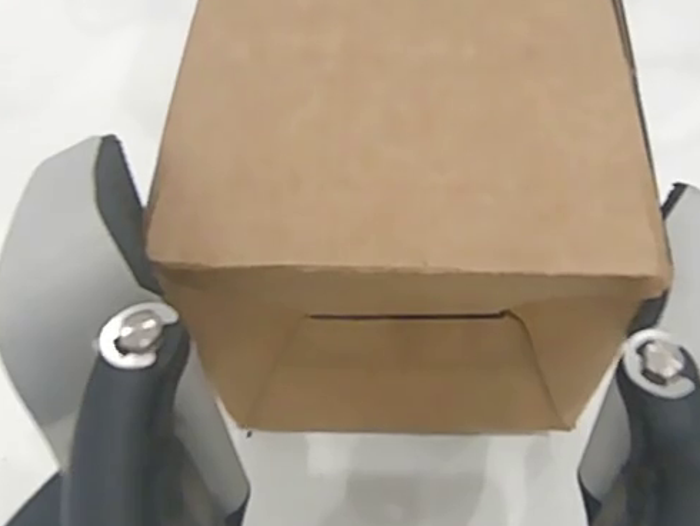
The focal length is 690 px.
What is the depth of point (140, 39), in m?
0.231
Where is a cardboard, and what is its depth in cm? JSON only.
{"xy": [405, 217], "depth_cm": 10.3}
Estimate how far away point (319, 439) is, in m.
0.165
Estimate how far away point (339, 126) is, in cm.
11.3
